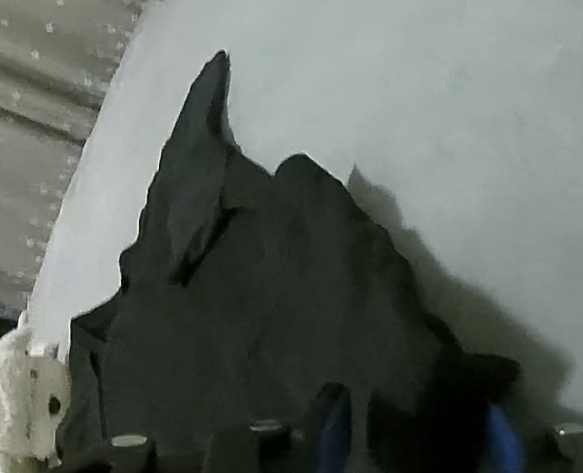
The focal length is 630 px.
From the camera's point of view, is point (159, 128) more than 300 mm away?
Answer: Yes
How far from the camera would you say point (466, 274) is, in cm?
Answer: Point (466, 274) lies at roughly 17.1 cm from the camera.
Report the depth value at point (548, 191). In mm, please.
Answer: The depth of point (548, 191) is 153 mm.
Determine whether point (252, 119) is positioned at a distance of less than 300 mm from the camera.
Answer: No
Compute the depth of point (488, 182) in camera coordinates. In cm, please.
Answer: Measured from the camera, point (488, 182) is 17.6 cm away.
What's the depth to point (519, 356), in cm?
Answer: The camera is separated from point (519, 356) by 14.5 cm.
